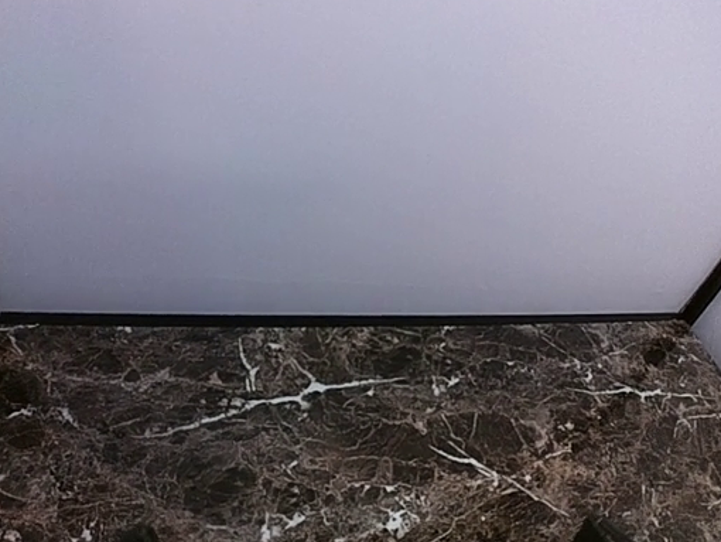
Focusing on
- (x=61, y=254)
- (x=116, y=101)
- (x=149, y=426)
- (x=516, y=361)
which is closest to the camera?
(x=116, y=101)

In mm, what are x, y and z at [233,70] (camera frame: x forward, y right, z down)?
(378, -106, -170)

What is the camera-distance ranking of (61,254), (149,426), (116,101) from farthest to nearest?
(61,254), (149,426), (116,101)

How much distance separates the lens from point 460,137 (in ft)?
1.563

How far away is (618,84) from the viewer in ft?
1.541

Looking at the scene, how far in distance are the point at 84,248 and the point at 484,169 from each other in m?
0.433

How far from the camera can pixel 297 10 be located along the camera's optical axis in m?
0.357

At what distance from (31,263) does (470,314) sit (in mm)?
561

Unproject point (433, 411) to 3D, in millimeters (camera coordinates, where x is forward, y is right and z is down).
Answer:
(500, 78, 149)

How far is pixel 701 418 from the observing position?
23.39 inches

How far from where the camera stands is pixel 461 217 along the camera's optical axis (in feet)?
1.797

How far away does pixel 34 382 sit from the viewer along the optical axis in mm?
395

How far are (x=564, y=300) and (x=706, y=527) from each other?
1.310ft

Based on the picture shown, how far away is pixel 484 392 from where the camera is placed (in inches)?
21.21

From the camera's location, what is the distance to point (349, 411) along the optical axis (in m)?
0.476

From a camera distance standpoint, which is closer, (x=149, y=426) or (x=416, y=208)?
(x=149, y=426)

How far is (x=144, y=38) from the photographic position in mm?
338

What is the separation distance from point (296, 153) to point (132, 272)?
8.60 inches

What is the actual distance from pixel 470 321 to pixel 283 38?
0.424 metres

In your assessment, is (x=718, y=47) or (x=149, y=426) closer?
(x=149, y=426)

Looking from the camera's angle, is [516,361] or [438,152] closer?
[438,152]

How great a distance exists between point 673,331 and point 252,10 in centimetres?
83.7

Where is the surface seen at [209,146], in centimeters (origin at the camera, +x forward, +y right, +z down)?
(41.8, -13.6, -11.4)
